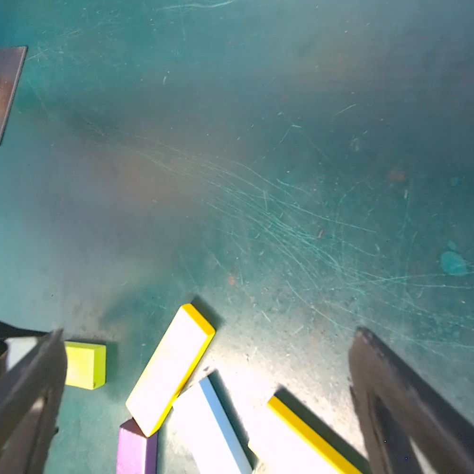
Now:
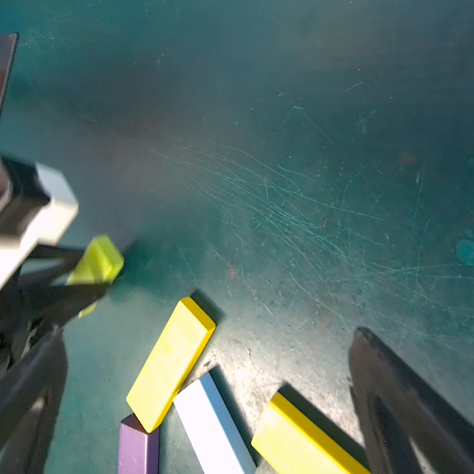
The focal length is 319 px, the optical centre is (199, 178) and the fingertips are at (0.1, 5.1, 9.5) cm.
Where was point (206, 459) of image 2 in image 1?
[203, 464]
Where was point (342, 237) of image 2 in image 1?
[336, 248]
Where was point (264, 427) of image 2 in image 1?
[261, 430]
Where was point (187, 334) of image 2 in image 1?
[187, 340]
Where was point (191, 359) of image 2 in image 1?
[191, 364]
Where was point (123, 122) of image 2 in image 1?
[129, 135]
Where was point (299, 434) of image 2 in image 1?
[296, 436]
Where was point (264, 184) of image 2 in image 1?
[264, 196]
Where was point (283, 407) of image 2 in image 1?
[280, 410]
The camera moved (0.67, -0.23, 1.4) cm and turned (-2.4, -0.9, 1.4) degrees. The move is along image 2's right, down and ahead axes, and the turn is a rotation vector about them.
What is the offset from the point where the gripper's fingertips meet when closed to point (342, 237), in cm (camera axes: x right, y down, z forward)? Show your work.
Same point in image 1: (336, 248)
Lens distortion: small
Without the rotation = (336, 248) rotated by (2.4, 0.9, -1.4) degrees = (342, 231)
Parallax in y = 231 − 237 = -6 px, too small to triangulate
Estimated depth ≈ 20.2 cm
Right of the camera ≈ 9.1 cm
Down from the camera ≈ 3.5 cm
Offset = (right, down, depth) − fingertips = (9.1, 3.5, 20.2) − (0.1, 5.1, 9.5) = (9.0, -1.6, 10.7) cm
Is that point where the fingertips would close? no
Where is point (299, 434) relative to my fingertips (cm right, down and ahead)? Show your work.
Same point in image 1: (296, 436)
Lens distortion: small
Without the rotation = (296, 436) rotated by (2.4, 0.9, -1.4) degrees = (304, 413)
Parallax in y = 413 − 434 = -21 px
Pixels from centre = 413 − 178 = 235 px
Depth = (focal length × move down − pixels from centre × move ahead) / parallax = (319 × (-0.23) − 235 × 1.4) / (-21) = (-73.37 − 329) / (-21) = -402.37 / (-21) = 19.2 cm
Right of the camera ≈ 6.0 cm
Down from the camera ≈ 14.5 cm
Offset = (right, down, depth) − fingertips = (6.0, 14.5, 19.2) − (0.1, 5.1, 9.5) = (5.9, 9.4, 9.7) cm
Is that point where the fingertips would close? no
